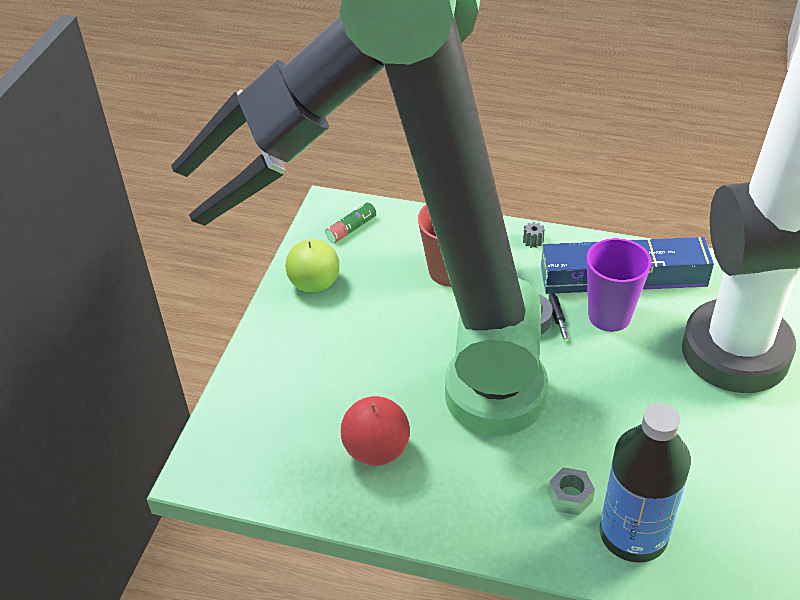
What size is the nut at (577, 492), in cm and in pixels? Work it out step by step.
Actual size ≈ 4.4 cm
Edge pixels: (548, 487), (593, 495)
Size in pixels = sqrt((593 - 548)^2 + (495 - 487)^2) = 46 px
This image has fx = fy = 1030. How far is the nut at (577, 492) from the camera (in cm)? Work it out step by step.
Depth = focal length * actual size / size in pixels = 1030 * 4.4 / 46 = 98.5 cm
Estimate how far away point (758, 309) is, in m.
1.039
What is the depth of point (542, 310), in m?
1.175
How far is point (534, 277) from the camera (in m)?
1.233
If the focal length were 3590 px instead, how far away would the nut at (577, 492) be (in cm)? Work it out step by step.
Depth = focal length * actual size / size in pixels = 3590 * 4.4 / 46 = 343.4 cm
